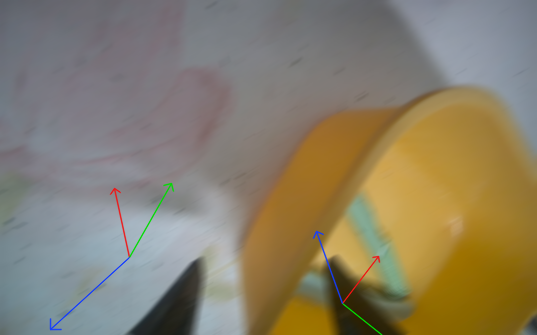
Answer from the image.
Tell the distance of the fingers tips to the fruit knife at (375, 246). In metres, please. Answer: 0.113 metres
